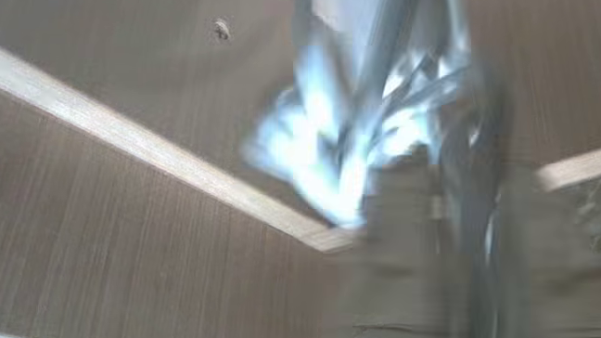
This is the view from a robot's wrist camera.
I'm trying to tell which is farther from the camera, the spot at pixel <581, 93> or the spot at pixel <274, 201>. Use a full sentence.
Comparing the spot at pixel <274, 201> and the spot at pixel <581, 93>, the more distant object is the spot at pixel <274, 201>.
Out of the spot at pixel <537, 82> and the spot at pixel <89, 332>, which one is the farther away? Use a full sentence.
In this photo, of the spot at pixel <537, 82> and the spot at pixel <89, 332>, the more distant one is the spot at pixel <537, 82>.
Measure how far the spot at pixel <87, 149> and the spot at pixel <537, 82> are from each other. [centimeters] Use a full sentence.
Measured point to point, the spot at pixel <87, 149> and the spot at pixel <537, 82> are 17.8 centimetres apart.
